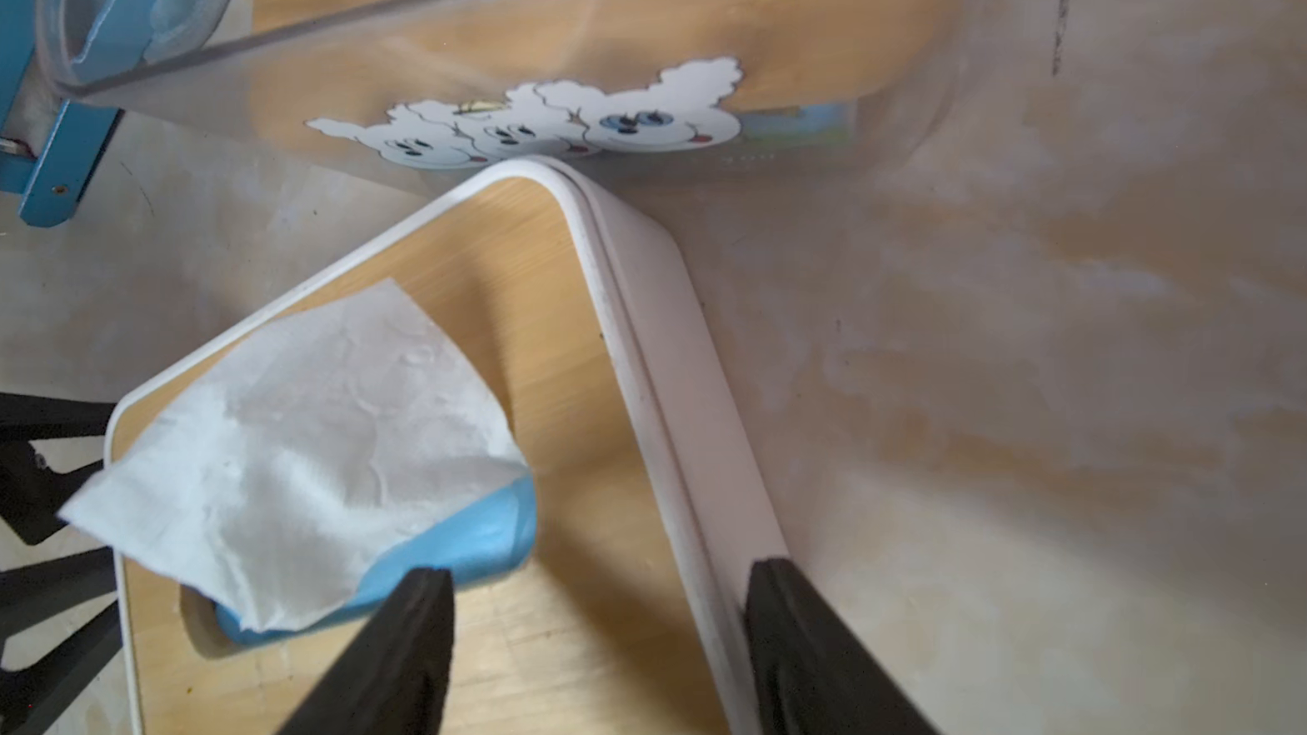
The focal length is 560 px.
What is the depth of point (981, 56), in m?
0.137
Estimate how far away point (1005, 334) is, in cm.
13.1
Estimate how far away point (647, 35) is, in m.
0.081
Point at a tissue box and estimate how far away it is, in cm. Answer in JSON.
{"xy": [600, 695], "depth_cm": 9.9}
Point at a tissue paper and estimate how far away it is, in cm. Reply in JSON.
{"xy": [306, 458], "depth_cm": 10.3}
